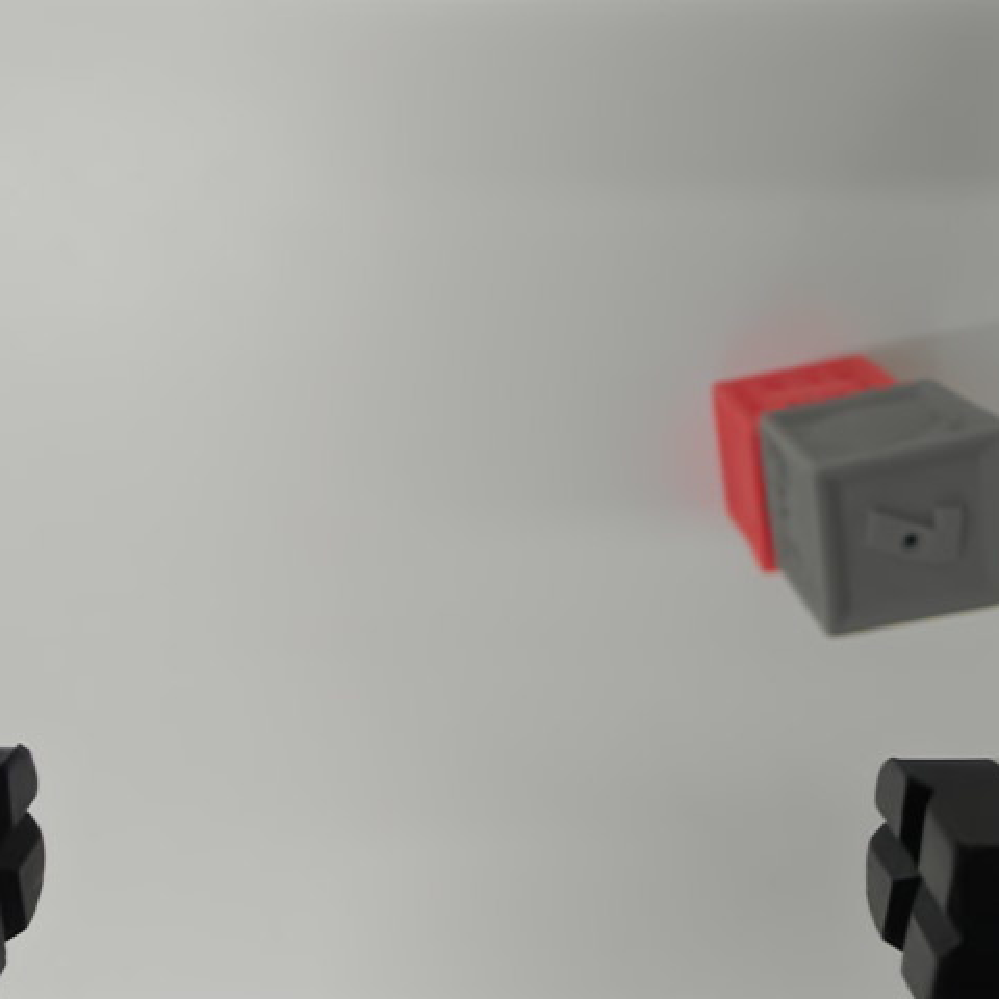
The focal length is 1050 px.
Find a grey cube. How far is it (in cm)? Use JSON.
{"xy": [891, 510], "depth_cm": 30.0}
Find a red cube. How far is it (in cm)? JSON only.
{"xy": [746, 452], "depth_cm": 36.0}
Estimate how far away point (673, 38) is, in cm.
35.1
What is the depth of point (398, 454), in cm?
40.2
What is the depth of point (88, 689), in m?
0.44
